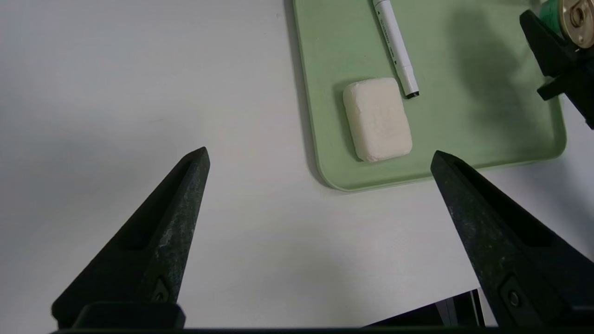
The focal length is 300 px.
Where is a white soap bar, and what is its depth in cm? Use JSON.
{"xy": [378, 122], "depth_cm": 30.9}
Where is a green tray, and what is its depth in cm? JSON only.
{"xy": [481, 117], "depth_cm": 38.7}
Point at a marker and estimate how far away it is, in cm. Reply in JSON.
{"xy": [403, 68], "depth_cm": 34.3}
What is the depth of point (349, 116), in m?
0.318
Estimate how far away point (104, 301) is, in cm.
6.2
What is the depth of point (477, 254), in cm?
9.4
